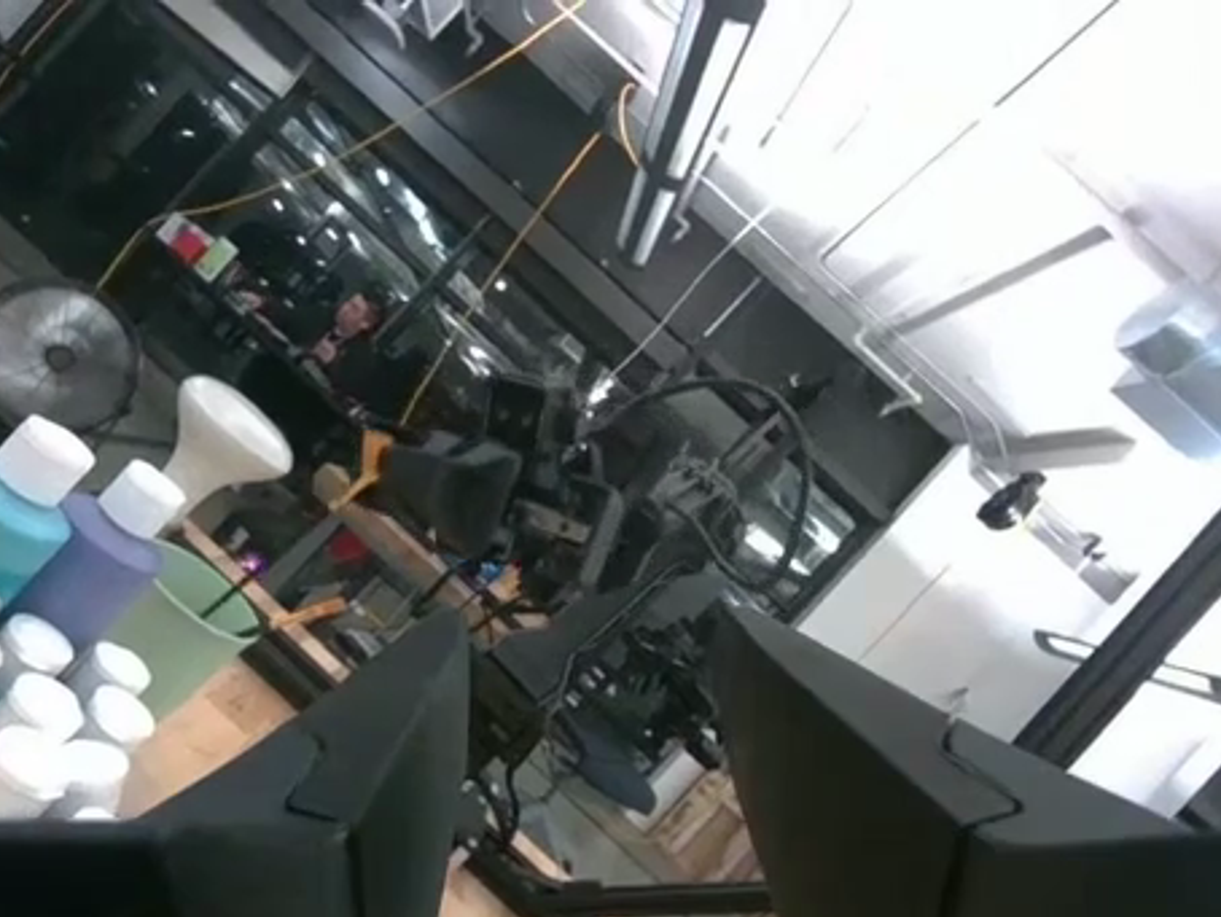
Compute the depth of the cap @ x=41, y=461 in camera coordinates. 30.7 centimeters.
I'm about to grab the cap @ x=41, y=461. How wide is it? 2.8 centimeters.
